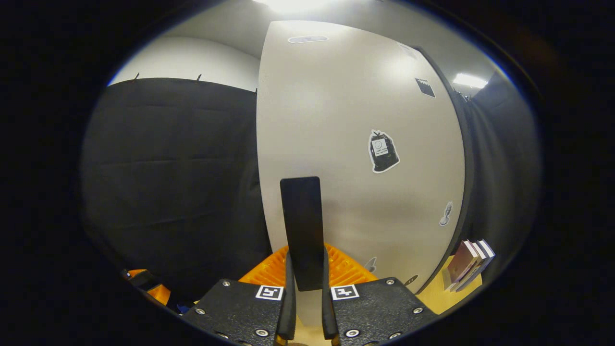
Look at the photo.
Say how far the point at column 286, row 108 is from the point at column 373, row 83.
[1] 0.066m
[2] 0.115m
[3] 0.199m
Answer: 2
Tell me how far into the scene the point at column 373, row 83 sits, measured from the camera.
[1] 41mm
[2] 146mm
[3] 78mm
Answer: 2
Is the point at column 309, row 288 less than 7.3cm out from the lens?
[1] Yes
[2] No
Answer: 2
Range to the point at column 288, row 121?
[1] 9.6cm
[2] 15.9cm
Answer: 2
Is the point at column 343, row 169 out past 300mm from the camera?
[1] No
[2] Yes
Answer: 1
